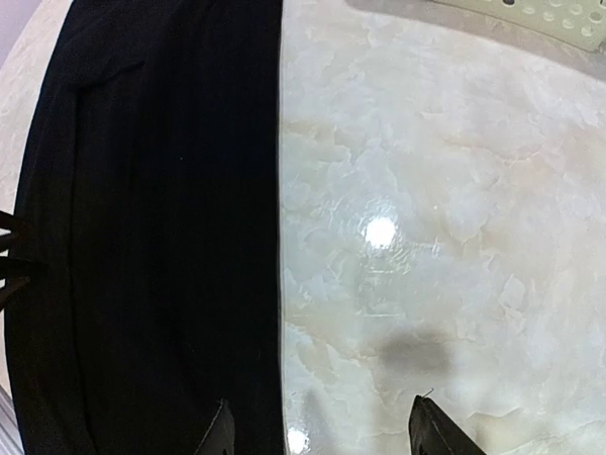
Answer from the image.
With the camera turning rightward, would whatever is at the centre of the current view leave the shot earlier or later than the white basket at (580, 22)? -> earlier
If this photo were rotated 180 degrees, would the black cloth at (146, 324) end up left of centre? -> no
